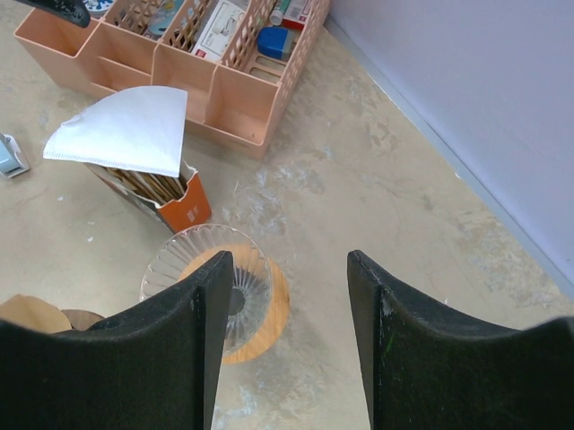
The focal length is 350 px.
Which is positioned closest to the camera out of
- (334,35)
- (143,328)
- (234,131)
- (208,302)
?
(143,328)

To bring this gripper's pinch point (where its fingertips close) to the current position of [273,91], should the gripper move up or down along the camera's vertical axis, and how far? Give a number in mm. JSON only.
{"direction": "up", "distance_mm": 177}

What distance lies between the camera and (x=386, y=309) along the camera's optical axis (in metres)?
0.089

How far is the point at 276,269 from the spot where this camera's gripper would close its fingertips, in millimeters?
168

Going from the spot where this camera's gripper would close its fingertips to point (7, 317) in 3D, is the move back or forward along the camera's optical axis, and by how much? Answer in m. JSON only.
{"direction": "forward", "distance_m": 0.074}

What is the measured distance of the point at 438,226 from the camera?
0.492 meters

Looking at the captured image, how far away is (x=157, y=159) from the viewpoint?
1.092ft

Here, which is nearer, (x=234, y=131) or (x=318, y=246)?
(x=318, y=246)

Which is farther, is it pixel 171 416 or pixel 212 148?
pixel 212 148

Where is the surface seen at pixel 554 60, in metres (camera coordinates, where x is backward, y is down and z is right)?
(-0.367, -0.168, 0.276)

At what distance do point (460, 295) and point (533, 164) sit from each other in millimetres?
195

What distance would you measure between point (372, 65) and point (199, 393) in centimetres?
58.4

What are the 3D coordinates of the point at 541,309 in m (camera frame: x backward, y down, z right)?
(-0.469, 0.121, 0.335)

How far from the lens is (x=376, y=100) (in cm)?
54.6

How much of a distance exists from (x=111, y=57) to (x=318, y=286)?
418 millimetres

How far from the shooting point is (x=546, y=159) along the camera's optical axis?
0.433m

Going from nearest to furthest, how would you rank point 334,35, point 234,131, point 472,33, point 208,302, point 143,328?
point 143,328, point 208,302, point 472,33, point 234,131, point 334,35

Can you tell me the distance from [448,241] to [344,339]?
0.199 m

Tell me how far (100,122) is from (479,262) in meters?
0.490

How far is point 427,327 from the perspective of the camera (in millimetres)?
68

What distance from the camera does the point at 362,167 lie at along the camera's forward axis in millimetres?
510

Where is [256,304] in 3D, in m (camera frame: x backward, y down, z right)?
(-0.301, 0.072, -0.032)

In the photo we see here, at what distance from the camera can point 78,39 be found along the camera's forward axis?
0.487 metres

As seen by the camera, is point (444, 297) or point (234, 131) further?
point (234, 131)

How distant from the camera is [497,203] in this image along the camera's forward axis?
1.707 ft

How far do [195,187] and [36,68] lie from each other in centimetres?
36.7

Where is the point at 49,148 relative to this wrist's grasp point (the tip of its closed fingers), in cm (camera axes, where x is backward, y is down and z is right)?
(-15.9, -7.9, -21.5)
